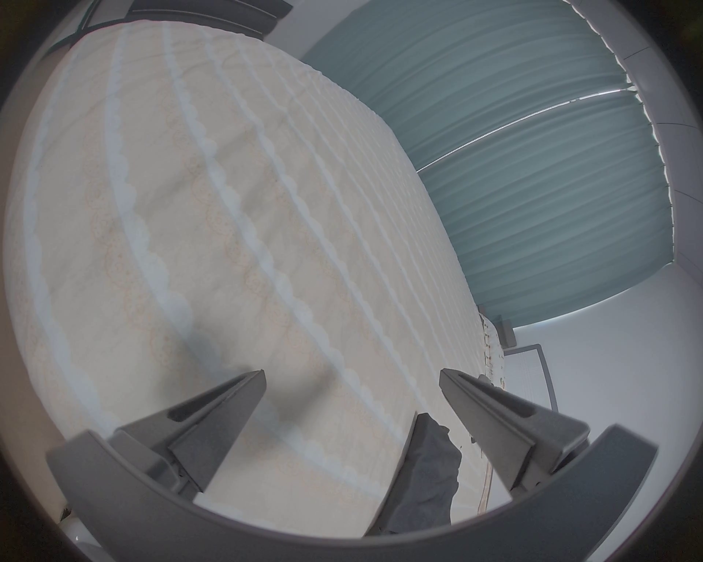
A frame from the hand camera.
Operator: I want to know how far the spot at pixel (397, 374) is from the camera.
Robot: about 9.4 inches
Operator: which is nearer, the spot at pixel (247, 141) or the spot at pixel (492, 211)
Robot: the spot at pixel (247, 141)
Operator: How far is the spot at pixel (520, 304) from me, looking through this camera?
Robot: about 55.0 inches
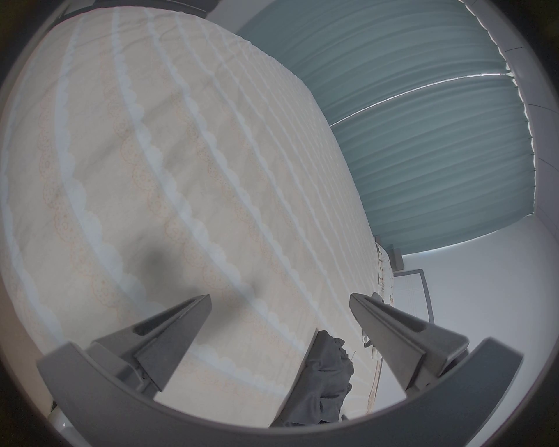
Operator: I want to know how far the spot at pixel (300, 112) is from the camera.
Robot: about 19.6 inches
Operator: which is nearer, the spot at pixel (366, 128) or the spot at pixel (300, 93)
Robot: the spot at pixel (300, 93)
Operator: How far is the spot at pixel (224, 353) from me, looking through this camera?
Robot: about 4.6 inches
